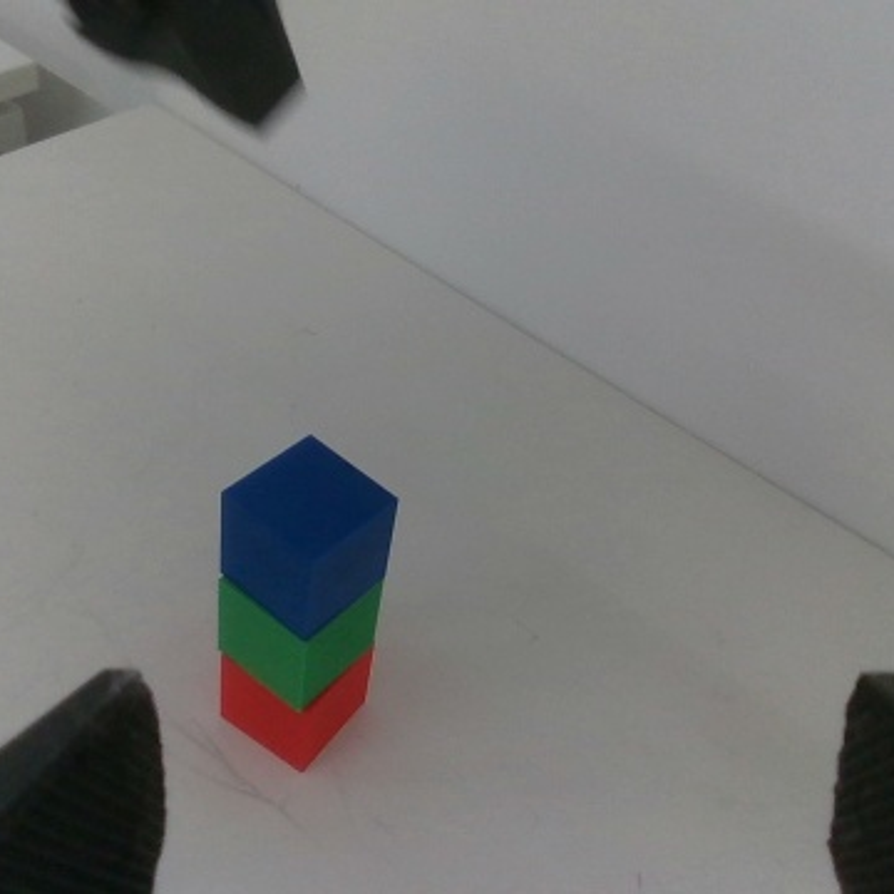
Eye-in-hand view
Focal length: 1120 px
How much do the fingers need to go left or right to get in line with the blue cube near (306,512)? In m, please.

0.062 left

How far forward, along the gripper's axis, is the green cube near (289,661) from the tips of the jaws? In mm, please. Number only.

307

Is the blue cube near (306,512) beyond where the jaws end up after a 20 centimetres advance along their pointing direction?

Yes

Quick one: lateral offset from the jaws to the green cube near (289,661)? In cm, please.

7.4 left

